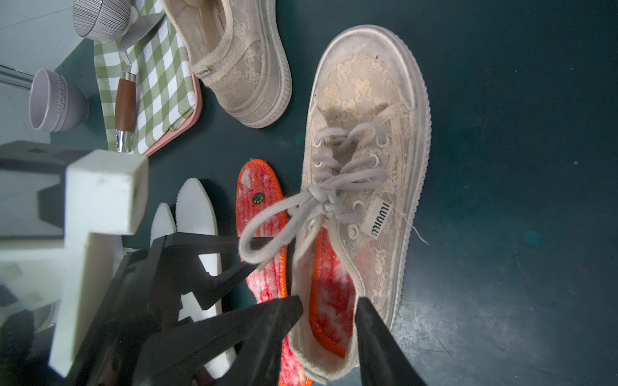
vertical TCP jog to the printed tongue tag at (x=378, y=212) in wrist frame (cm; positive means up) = +0.9
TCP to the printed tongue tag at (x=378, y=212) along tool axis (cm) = 6.4
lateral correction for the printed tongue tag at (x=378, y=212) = right
